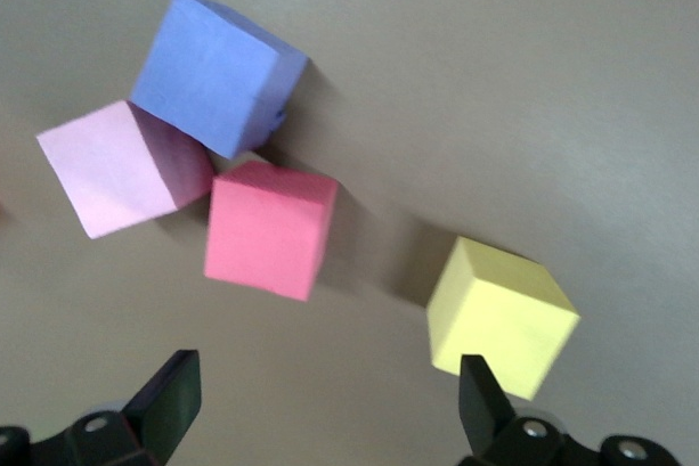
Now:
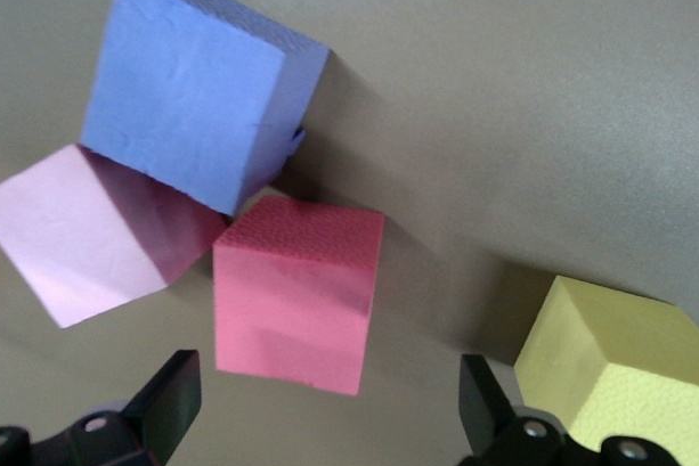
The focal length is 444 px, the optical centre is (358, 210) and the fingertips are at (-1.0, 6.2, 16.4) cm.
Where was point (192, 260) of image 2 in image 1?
[194, 196]
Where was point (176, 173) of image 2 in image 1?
[195, 126]
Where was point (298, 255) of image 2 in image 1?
[273, 191]
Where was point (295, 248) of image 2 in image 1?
[271, 187]
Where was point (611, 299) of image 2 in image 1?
[495, 253]
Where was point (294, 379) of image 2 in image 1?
[260, 286]
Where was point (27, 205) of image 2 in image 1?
[81, 142]
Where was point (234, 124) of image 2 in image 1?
[239, 96]
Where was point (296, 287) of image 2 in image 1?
[270, 213]
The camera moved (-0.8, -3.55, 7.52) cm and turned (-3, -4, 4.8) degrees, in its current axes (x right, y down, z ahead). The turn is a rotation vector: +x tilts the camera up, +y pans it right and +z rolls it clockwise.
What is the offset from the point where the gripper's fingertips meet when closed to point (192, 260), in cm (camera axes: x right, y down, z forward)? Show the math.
Same point in image 1: (194, 196)
Lens distortion: small
With the camera's turn undone = (194, 196) rotated by (3, 4, -4.8) degrees = (227, 186)
Parallax in y = 186 − 260 = -74 px
Pixels from centre = 186 − 210 = -24 px
Depth = (focal length × move down − pixels from centre × move ahead) / parallax = (444 × (-3.55) − (-24) × 7.52) / (-74) = (-1576.2 − (-180.48)) / (-74) = -1395.72 / (-74) = 18.9 cm
Right of the camera = (x − centre x) × depth / focal length = (192 − 358) × 18.9 / 444 = -7.1 cm
Down from the camera = (y − centre y) × depth / focal length = (260 − 210) × 18.9 / 444 = 2.1 cm
From the fingertips = (right, down, depth) − fingertips = (-7.1, 2.1, 18.9) − (-1.0, 6.2, 16.4) = (-6.1, -4.1, 2.5) cm
Between the fingers? no
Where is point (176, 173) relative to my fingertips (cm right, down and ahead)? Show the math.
Same point in image 1: (195, 126)
Lens distortion: small
With the camera's turn undone = (195, 126) rotated by (3, 4, -4.8) degrees = (221, 116)
Parallax in y = 116 − 173 = -57 px
Pixels from centre = 116 − 210 = -94 px
Depth = (focal length × move down − pixels from centre × move ahead) / parallax = (444 × (-3.55) − (-94) × 7.52) / (-57) = (-1576.2 − (-706.88)) / (-57) = -869.32 / (-57) = 15.3 cm
Right of the camera = (x − centre x) × depth / focal length = (176 − 358) × 15.3 / 444 = -6.3 cm
Down from the camera = (y − centre y) × depth / focal length = (173 − 210) × 15.3 / 444 = -1.3 cm
From the fingertips = (right, down, depth) − fingertips = (-6.3, -1.3, 15.3) − (-1.0, 6.2, 16.4) = (-5.3, -7.5, -1.1) cm
Between the fingers? no
